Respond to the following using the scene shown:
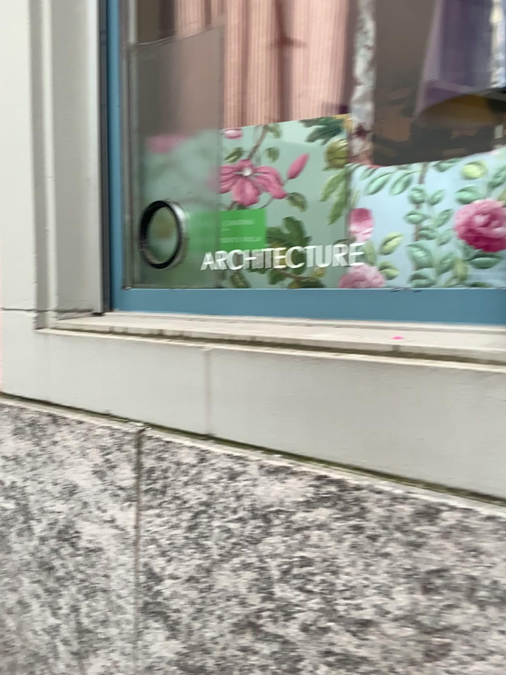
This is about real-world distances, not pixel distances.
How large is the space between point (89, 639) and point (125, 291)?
0.66 metres

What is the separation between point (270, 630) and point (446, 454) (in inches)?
13.9

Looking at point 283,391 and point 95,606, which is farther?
point 95,606

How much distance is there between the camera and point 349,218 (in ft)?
3.46

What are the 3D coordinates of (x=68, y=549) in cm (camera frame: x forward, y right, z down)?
(116, -33, 38)

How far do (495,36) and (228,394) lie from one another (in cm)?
61

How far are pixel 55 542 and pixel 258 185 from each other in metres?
0.78

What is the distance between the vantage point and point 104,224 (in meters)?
1.33

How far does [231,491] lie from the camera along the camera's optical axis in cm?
90

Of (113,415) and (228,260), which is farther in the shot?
(228,260)

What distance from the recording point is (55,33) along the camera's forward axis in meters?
1.25

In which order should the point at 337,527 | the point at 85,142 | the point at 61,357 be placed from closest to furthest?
the point at 337,527, the point at 61,357, the point at 85,142

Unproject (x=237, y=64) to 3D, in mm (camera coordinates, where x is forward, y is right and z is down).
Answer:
(1486, -35, -628)

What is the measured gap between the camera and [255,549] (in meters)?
0.88

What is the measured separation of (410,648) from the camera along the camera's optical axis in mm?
728

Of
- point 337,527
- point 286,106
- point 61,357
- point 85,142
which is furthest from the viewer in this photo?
point 286,106

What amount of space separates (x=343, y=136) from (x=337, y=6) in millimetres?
322

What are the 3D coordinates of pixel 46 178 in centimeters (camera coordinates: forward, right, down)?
(125, -40, -31)

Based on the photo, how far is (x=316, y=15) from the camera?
1.32m

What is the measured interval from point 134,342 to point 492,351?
577 millimetres

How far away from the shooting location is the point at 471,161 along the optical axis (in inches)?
35.5

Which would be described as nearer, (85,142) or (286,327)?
(286,327)

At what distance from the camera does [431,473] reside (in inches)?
28.6
